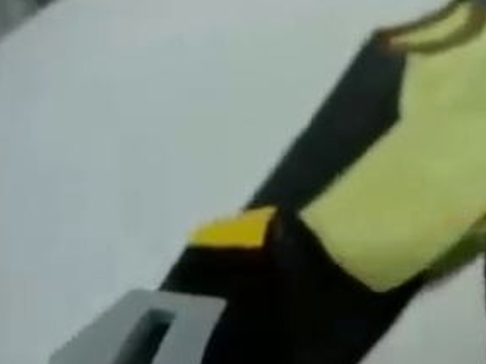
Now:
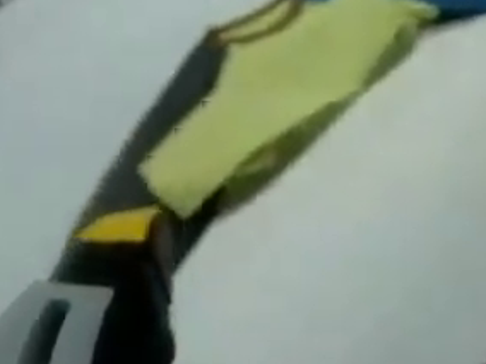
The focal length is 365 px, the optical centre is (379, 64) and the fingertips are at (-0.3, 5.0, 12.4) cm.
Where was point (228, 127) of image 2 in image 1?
[435, 160]
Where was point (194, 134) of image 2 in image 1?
[388, 166]
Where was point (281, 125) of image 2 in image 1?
out of view
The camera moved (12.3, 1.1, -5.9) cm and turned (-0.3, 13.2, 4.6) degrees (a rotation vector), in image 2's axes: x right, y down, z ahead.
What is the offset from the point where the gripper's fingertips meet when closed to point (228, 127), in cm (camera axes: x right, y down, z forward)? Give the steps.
Match in image 1: (435, 160)
Lens distortion: too large to triangulate
Estimated depth ≈ 29.9 cm
Right of the camera ≈ -13.3 cm
Down from the camera ≈ 5.5 cm
Offset = (right, down, depth) - fingertips = (-13.3, 5.5, 29.9) - (-0.3, 5.0, 12.4) = (-13.0, 0.5, 17.5) cm
Would closing now pinch that exact spot? no
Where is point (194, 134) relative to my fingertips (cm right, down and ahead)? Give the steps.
Match in image 1: (388, 166)
Lens distortion: too large to triangulate
Estimated depth ≈ 28.7 cm
Right of the camera ≈ -16.3 cm
Down from the camera ≈ 6.1 cm
Offset = (right, down, depth) - fingertips = (-16.3, 6.1, 28.7) - (-0.3, 5.0, 12.4) = (-16.0, 1.1, 16.3) cm
Would closing now pinch that exact spot? no
